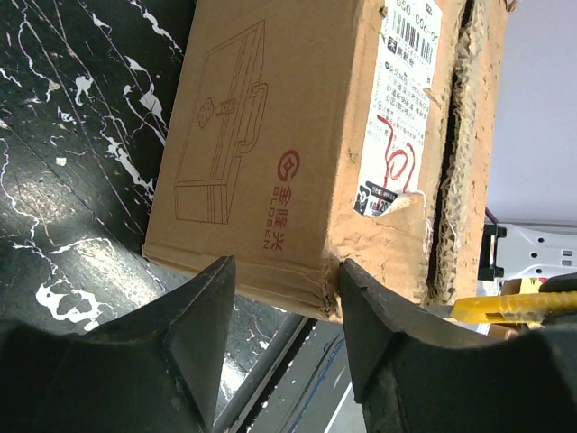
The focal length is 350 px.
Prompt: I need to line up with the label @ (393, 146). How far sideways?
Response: right: 0.051m

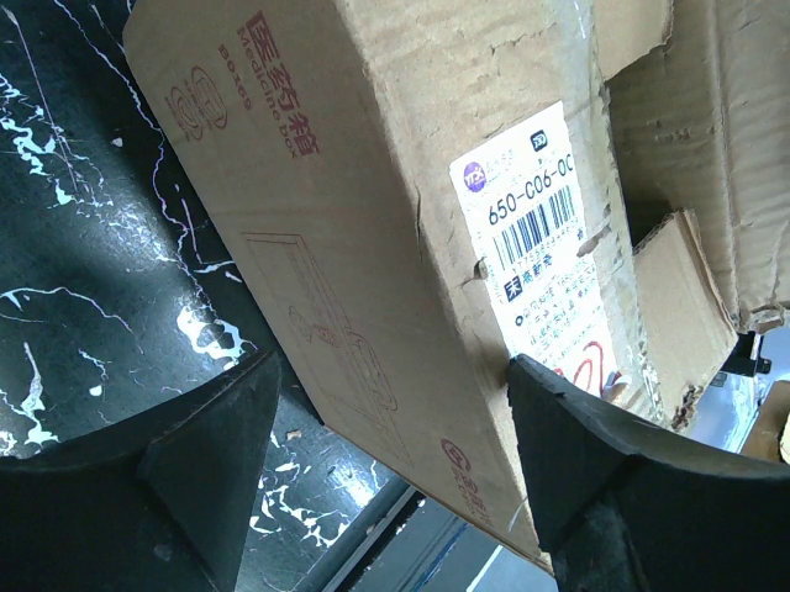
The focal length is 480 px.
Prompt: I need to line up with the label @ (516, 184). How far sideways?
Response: right: 0.036m

